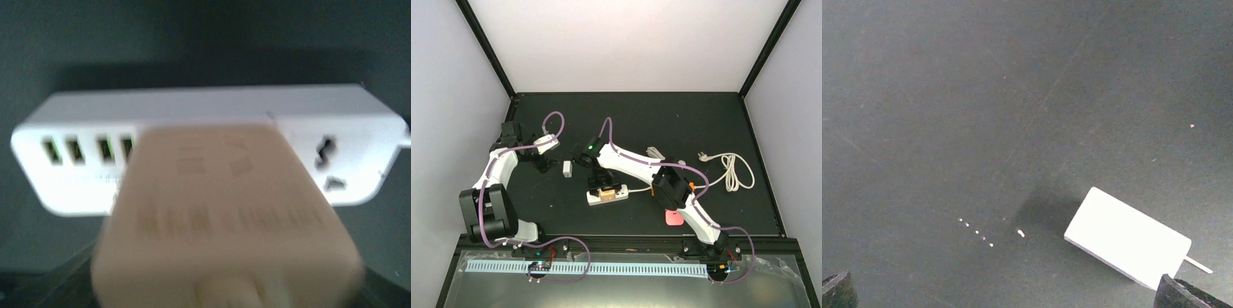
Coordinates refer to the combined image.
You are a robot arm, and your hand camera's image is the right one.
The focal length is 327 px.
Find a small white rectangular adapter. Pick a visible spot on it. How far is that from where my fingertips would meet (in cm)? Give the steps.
Where the fingertips would meet: pixel (1006, 295), depth ≈ 9.6 cm
Small white rectangular adapter: pixel (1128, 237), depth ≈ 15.2 cm
Ahead = object depth - fingertip depth = 15.2 - 9.6 = 5.6 cm
Right of the fingertips ≈ 5.7 cm
Down from the fingertips ≈ -0.8 cm
Straight-line distance = sqrt(ahead^2 + right^2 + down^2) = sqrt(5.6^2 + 5.7^2 + (-0.8)^2) = 8.0 cm
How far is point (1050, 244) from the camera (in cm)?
20.4
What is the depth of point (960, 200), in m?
0.222
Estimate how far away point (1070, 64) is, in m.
0.227
